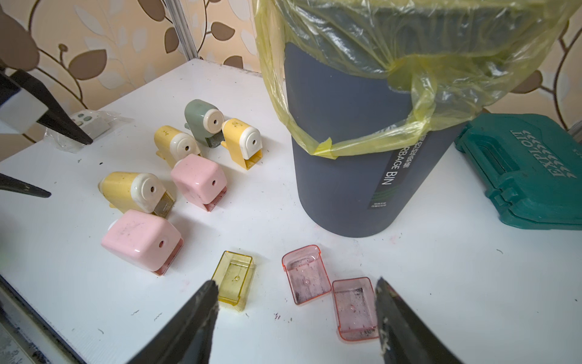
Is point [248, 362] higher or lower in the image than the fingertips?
In the image, point [248, 362] appears lower than the fingertips.
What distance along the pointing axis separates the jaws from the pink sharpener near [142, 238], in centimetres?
That'd be 13.3cm.
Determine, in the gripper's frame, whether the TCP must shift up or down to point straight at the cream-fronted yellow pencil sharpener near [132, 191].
Go down.
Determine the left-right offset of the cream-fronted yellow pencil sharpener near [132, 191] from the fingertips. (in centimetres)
Best guess: 24.0cm left.
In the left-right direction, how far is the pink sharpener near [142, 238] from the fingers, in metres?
Estimate: 0.195m left.
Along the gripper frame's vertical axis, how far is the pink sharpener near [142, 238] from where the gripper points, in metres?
Move the gripper 0.089m down.
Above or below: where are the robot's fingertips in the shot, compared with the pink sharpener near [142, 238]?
The robot's fingertips appear below the pink sharpener near [142, 238] in the shot.
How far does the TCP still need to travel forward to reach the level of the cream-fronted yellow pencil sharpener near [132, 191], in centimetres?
Roughly 19.2cm.
